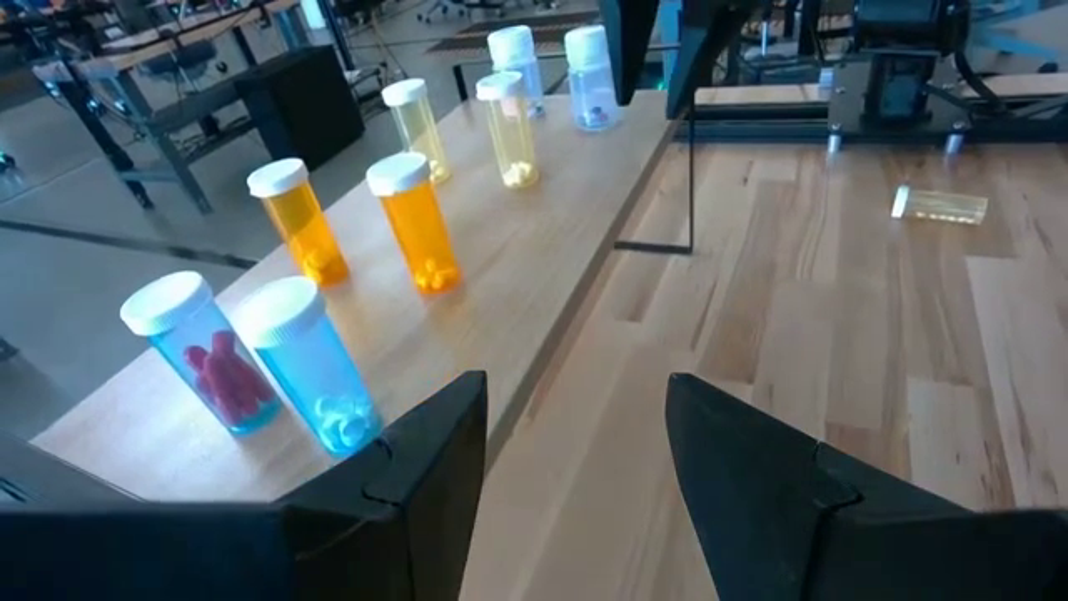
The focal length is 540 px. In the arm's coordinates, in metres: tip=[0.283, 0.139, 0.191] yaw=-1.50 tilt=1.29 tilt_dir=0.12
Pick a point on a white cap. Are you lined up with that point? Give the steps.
White cap: at (161, 306)
Going straight down, the gripper lands: below the image
Offset right in the image: about -0.141 m
Offset up in the image: about 0.069 m
Image right, in the arm's axes = (cos(yaw), sin(yaw)) = (cos(-1.50), sin(-1.50)) = (0.071, -0.997)
Image up, in the arm's axes = (-sin(yaw), cos(yaw)) = (0.997, 0.071)
Move = offset right * image right + offset up * image up = -0.141 * (0.071, -0.997) + 0.069 * (0.997, 0.071) = (0.059, 0.145) m
Target = tip + move = (0.283, 0.139) + (0.059, 0.145) = (0.342, 0.284) m
Length of the move = sqrt(0.059^2 + 0.145^2) = 0.157 m
Lined up (within 0.02 m)? 0.157 >= 0.02, so no
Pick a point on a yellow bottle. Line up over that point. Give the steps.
Yellow bottle: at (279, 186)
Going straight down, the gripper lands: below the image
Offset right in the image: about -0.134 m
Offset up in the image: about 0.160 m
Image right, in the arm's axes = (cos(yaw), sin(yaw)) = (cos(-1.50), sin(-1.50)) = (0.071, -0.997)
Image up, in the arm's axes = (-sin(yaw), cos(yaw)) = (0.997, 0.071)
Move = offset right * image right + offset up * image up = -0.134 * (0.071, -0.997) + 0.160 * (0.997, 0.071) = (0.150, 0.145) m
Target = tip + move = (0.283, 0.139) + (0.150, 0.145) = (0.433, 0.284) m
Length of the move = sqrt(0.150^2 + 0.145^2) = 0.209 m
Lined up already (within 0.02 m)? 0.209 >= 0.02, so no
